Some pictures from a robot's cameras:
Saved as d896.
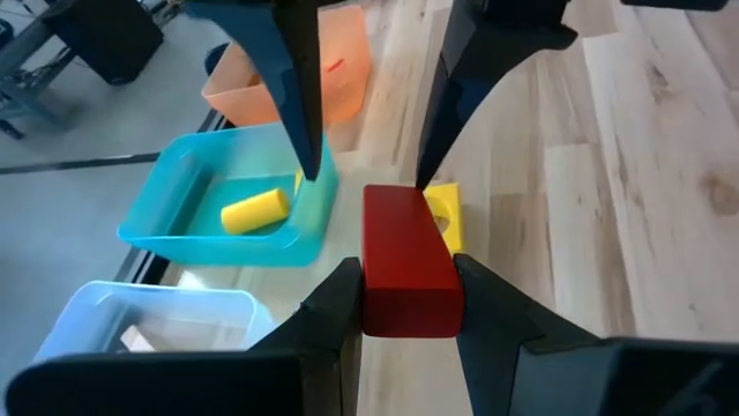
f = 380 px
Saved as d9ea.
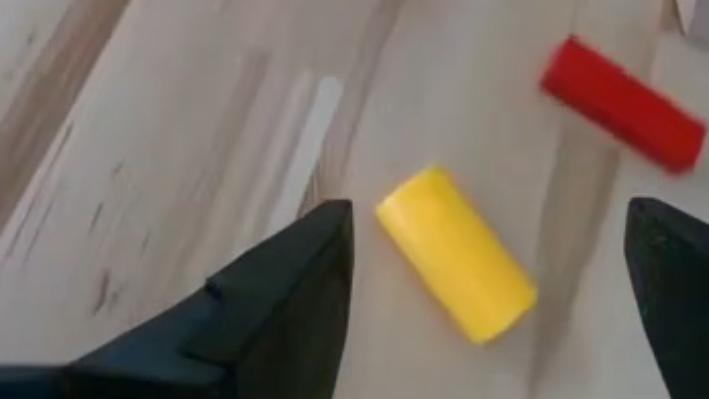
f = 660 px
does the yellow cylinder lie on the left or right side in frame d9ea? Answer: Right
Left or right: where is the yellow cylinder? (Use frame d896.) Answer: Left
